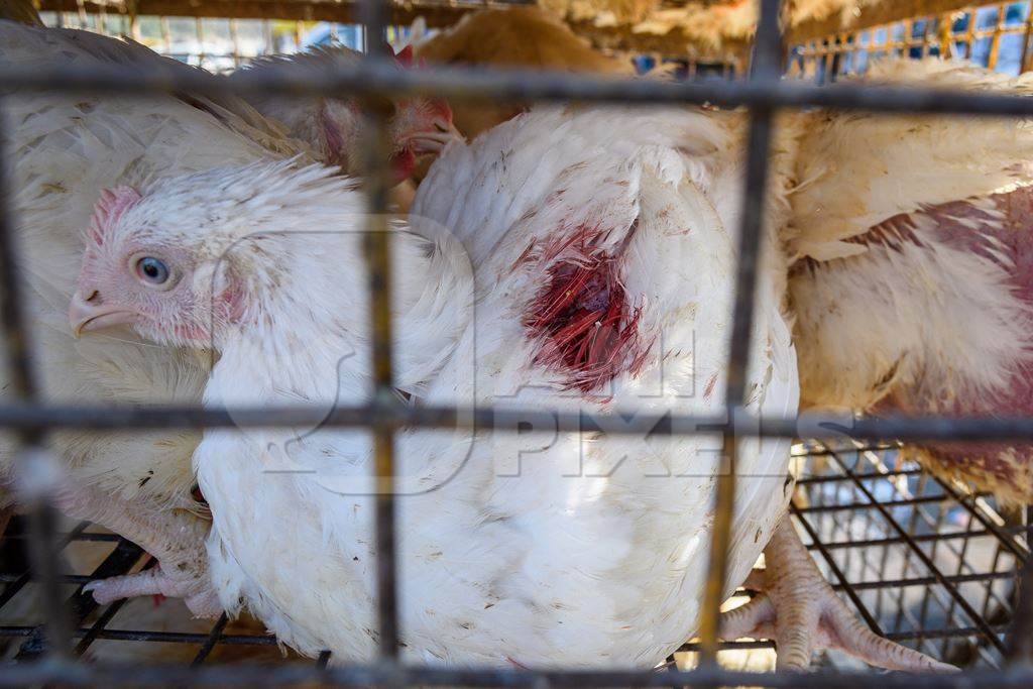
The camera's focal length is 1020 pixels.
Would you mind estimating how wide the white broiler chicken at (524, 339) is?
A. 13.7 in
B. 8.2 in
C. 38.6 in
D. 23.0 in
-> B. 8.2 in
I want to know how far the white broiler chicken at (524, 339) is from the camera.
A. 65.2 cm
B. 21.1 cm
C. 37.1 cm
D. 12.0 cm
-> C. 37.1 cm
